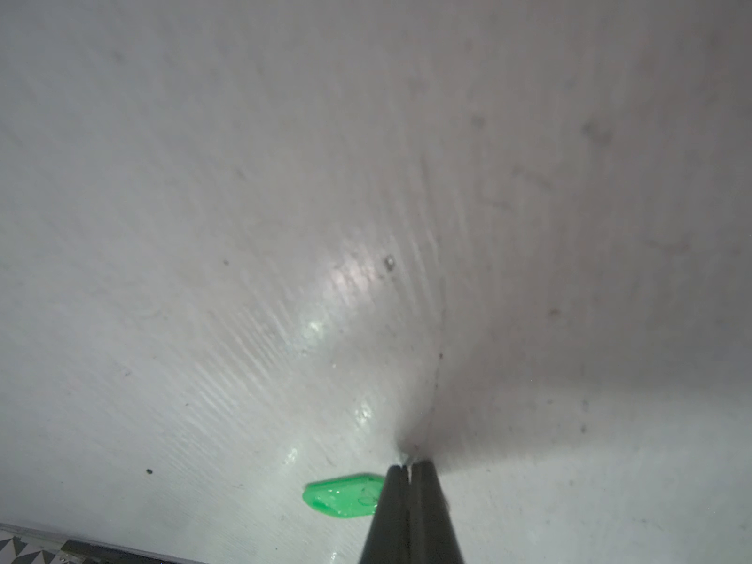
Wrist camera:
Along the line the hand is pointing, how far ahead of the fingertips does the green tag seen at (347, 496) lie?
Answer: 1.0 cm
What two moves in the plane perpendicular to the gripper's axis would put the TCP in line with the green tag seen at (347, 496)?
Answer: left by 1.8 cm, down by 2.6 cm
